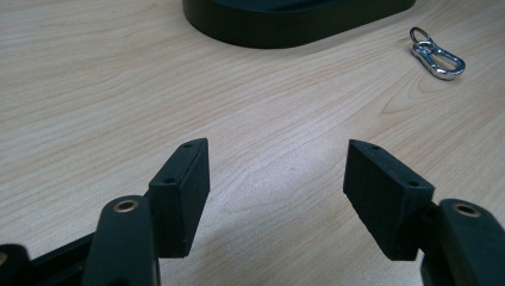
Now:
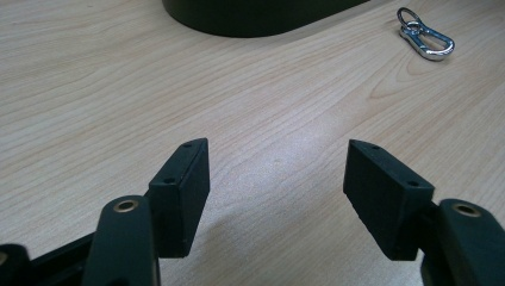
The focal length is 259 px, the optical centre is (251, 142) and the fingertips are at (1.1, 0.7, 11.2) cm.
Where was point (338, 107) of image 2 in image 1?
[352, 121]
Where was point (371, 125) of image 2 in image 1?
[383, 139]
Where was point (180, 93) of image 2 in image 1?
[200, 99]
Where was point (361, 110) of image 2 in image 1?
[374, 124]
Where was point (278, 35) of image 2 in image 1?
[294, 47]
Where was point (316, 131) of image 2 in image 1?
[330, 143]
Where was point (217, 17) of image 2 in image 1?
[237, 28]
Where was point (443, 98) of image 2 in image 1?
[453, 116]
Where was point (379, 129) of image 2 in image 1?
[391, 143]
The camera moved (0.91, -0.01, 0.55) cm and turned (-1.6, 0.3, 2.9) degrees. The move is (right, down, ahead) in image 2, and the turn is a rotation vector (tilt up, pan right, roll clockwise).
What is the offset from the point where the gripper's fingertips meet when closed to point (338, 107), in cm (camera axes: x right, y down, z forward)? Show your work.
Match in image 1: (352, 121)
Lens distortion: small
Corrected for the turn = (352, 121) rotated by (1.6, -0.3, -2.9) degrees = (349, 109)
Disparity in x = 349 - 338 = 11 px
Pixels from centre = 349 - 251 = 98 px
Depth = (focal length * move right - pixels from centre * move ahead) / disparity = (259 * 0.91 - 98 * 0.55) / 11 = (235.69 - 53.9) / 11 = 181.79 / 11 = 16.5 cm
Right of the camera = (x - centre x) * depth / focal length = (338 - 251) * 16.5 / 259 = 5.5 cm
Down from the camera = (y - centre y) * depth / focal length = (107 - 142) * 16.5 / 259 = -2.2 cm
Offset = (right, down, depth) - fingertips = (5.5, -2.2, 16.5) - (1.1, 0.7, 11.2) = (4.4, -2.9, 5.3) cm
If I closed now, would that point be between the fingertips? no
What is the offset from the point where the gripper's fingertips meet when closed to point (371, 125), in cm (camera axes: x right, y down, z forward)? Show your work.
Match in image 1: (383, 139)
Lens distortion: small
Corrected for the turn = (383, 139) rotated by (1.6, -0.3, -2.9) degrees = (381, 125)
Disparity in x = 381 - 371 = 10 px
Pixels from centre = 381 - 251 = 130 px
Depth = (focal length * move right - pixels from centre * move ahead) / disparity = (259 * 0.91 - 130 * 0.55) / 10 = (235.69 - 71.5) / 10 = 164.19 / 10 = 16.4 cm
Right of the camera = (x - centre x) * depth / focal length = (371 - 251) * 16.4 / 259 = 7.6 cm
Down from the camera = (y - centre y) * depth / focal length = (125 - 142) * 16.4 / 259 = -1.1 cm
Offset = (right, down, depth) - fingertips = (7.6, -1.1, 16.4) - (1.1, 0.7, 11.2) = (6.5, -1.8, 5.2) cm
If I closed now, would that point be between the fingertips? no
